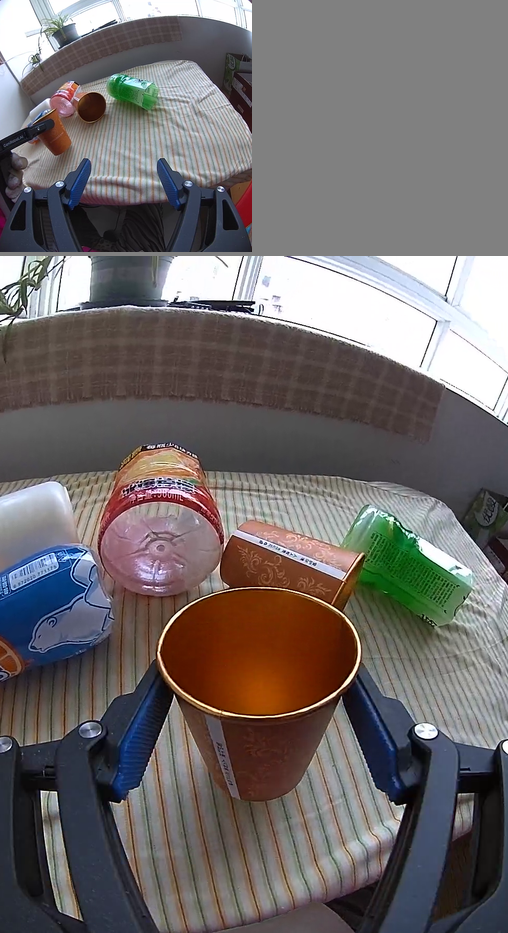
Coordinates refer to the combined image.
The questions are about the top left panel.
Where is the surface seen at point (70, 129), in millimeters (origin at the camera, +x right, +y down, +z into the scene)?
(-149, 10, 294)

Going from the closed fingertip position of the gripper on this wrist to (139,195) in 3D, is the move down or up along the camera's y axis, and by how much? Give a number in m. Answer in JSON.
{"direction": "down", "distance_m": 0.060}

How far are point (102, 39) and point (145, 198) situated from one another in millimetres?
549

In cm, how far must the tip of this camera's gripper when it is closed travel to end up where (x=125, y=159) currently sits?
6.9

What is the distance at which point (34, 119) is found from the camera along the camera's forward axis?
0.315 m

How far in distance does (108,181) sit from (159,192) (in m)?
0.080

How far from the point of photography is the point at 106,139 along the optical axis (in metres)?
0.238

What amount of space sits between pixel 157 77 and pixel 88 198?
13.62 inches

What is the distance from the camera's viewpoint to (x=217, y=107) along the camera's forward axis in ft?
0.655

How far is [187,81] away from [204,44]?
1.175 ft

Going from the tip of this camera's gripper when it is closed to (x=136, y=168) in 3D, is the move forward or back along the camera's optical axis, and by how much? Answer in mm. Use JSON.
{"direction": "forward", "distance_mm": 50}

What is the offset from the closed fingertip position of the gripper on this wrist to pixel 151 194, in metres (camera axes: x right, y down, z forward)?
(0.037, 0.055, 0.017)

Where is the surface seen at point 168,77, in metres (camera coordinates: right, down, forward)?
(0.123, -0.142, 0.308)

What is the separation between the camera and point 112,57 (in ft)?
1.535

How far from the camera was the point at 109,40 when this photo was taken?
0.407 metres

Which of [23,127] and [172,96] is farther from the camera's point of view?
[23,127]

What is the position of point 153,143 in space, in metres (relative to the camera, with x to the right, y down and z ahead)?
(0.047, 0.029, 0.200)

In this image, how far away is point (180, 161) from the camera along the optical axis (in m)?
0.163

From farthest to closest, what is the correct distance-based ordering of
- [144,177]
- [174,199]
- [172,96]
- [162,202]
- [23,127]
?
[23,127]
[172,96]
[144,177]
[162,202]
[174,199]

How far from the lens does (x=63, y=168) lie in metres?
0.218

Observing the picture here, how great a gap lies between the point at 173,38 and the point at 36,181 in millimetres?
691

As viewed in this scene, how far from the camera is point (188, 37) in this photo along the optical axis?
370mm

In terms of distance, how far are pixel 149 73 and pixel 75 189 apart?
36.7 cm

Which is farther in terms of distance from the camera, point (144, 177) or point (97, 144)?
point (97, 144)

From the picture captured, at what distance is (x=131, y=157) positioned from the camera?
0.194m

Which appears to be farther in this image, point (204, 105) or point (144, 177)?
point (204, 105)

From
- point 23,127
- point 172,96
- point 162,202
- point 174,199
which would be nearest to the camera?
point 174,199
